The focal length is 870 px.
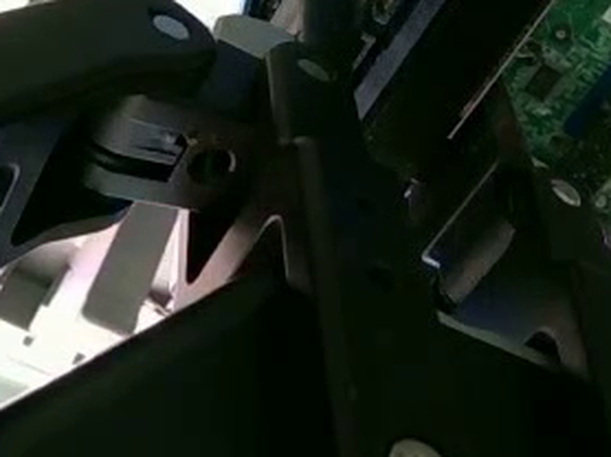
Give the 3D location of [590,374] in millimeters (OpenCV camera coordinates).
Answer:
(28, 14, 87)

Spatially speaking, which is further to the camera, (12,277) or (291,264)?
(12,277)

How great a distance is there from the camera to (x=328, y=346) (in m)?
0.07

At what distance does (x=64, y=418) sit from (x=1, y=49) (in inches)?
1.70

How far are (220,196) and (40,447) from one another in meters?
0.05

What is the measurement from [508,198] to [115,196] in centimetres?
5.5

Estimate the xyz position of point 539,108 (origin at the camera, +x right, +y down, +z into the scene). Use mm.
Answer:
(133, -68, 487)

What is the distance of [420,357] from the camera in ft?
0.26

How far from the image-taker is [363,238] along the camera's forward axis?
0.09 meters

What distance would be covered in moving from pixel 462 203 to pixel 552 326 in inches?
1.36

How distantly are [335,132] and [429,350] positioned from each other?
0.03m

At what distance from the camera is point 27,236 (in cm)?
9.9

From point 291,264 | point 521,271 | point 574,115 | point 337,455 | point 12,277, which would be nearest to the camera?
point 337,455

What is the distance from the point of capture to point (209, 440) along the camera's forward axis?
0.232 feet

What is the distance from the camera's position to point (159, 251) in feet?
1.65

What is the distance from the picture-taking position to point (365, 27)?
0.434ft

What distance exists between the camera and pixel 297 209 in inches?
3.49

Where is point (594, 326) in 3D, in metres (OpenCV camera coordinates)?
(0.030, 0.010, 0.093)

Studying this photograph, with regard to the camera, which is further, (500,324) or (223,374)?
(500,324)

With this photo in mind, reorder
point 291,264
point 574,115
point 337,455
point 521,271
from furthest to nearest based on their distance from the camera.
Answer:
point 574,115 > point 521,271 > point 291,264 > point 337,455

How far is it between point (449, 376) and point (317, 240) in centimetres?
1.8

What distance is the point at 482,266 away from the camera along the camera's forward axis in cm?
12.4
